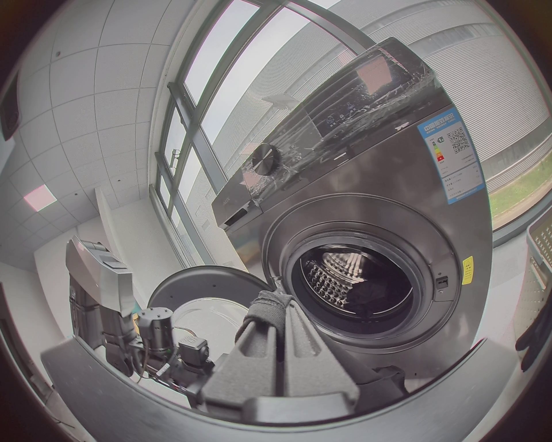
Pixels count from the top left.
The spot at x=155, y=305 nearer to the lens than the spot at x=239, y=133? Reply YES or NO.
YES
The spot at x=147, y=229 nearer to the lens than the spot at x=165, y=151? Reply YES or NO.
NO
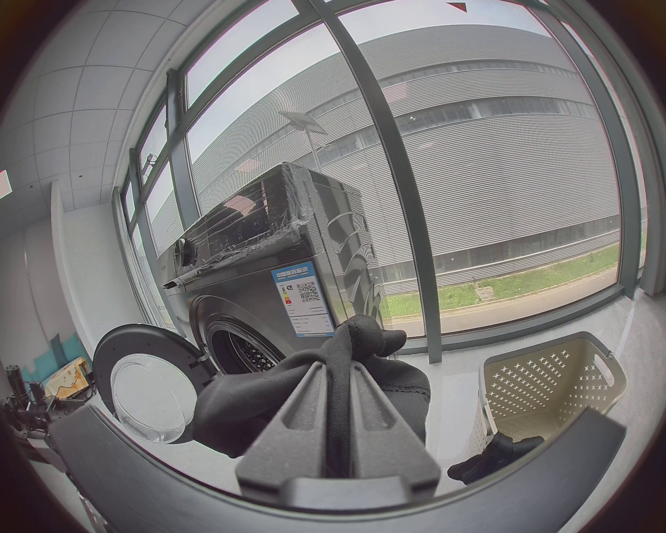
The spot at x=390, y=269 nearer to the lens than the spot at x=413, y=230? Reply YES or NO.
NO
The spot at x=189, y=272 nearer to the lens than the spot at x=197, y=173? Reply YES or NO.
YES
